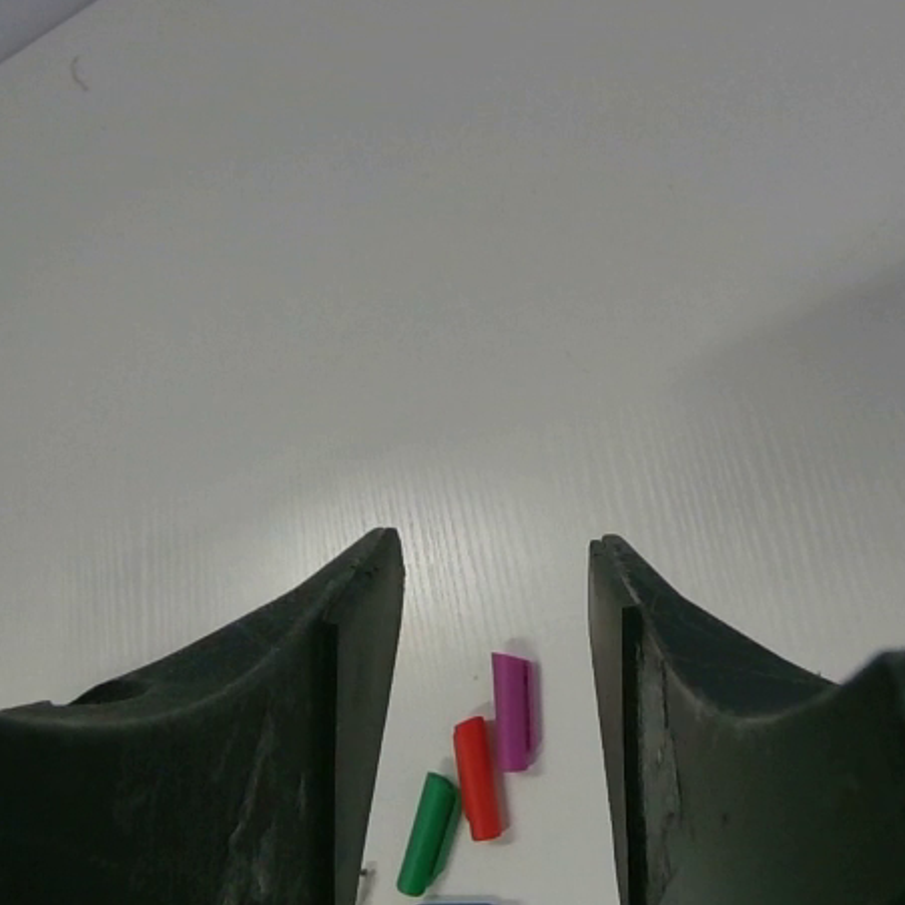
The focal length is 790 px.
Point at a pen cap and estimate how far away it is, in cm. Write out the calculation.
Position in the image: (476, 777)
Edges: (470, 717), (486, 840)
Apparent size = sqrt((486 - 470)^2 + (840 - 717)^2) = 124 px
Physical size ≈ 4.2 cm
Depth = focal length * physical size / apparent size = 790 * 4.2 / 124 = 26.8 cm
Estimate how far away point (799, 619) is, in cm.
26.4
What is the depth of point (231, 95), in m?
0.445
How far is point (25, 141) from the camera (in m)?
0.515
